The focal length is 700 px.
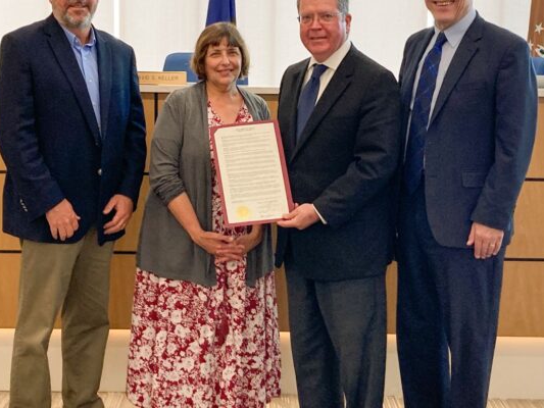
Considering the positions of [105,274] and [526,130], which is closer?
[526,130]

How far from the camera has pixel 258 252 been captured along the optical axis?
8.64 ft

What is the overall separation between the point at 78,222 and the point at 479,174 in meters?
1.36

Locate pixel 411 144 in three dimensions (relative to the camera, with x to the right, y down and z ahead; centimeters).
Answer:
(45, -19, 225)

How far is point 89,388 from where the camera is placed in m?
2.71

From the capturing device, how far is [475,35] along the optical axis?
2145mm

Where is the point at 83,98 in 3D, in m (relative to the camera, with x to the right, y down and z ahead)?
(-0.65, -0.36, 2.39)

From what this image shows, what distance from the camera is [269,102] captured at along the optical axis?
307 cm

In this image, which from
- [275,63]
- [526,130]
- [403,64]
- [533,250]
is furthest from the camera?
[275,63]

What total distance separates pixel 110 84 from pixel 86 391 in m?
1.18

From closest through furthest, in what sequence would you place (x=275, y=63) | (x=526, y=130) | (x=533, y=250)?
(x=526, y=130) < (x=533, y=250) < (x=275, y=63)

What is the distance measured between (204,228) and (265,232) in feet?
0.83

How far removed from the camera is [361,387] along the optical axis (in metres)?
2.31

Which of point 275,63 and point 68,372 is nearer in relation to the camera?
point 68,372

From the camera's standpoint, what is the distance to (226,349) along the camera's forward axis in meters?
2.61

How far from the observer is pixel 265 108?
8.84ft

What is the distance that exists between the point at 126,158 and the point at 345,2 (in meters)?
0.99

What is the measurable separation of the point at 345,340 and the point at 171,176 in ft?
2.72

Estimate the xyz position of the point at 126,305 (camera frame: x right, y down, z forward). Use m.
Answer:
(-0.66, 0.46, 3.14)

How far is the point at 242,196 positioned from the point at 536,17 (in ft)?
6.82

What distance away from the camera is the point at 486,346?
223 cm

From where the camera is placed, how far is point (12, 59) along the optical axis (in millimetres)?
2329

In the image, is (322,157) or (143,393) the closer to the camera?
(322,157)
